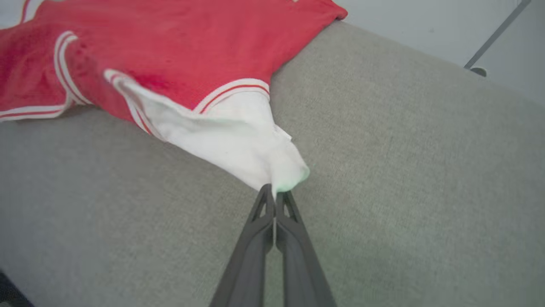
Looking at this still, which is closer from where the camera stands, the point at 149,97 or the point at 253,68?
the point at 149,97

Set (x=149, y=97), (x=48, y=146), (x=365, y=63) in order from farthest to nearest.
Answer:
1. (x=365, y=63)
2. (x=48, y=146)
3. (x=149, y=97)

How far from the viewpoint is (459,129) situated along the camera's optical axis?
0.711ft

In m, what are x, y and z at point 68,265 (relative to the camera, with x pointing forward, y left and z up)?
(0.154, 0.158, -0.074)

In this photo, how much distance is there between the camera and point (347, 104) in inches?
8.59

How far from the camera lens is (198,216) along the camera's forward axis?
0.17m

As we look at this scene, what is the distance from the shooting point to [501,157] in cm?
20.6

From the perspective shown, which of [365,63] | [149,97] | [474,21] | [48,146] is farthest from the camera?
[474,21]

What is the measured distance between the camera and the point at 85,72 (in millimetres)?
189

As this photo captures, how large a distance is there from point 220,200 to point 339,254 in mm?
101

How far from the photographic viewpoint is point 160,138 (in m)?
0.19

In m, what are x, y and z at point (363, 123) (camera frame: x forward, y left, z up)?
(0.209, -0.090, 0.047)

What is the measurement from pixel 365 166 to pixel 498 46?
1.718 feet

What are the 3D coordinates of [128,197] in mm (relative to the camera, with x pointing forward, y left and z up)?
(174, 121, -23)

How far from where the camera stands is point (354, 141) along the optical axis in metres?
0.20

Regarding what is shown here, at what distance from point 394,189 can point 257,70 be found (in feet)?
0.58

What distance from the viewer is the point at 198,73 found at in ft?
0.69

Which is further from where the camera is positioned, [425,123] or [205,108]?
[425,123]

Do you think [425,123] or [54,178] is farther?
[425,123]

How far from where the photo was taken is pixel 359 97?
224 millimetres

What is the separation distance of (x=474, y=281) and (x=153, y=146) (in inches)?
11.31

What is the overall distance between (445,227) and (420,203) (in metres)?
0.03

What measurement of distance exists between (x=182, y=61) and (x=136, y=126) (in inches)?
3.33
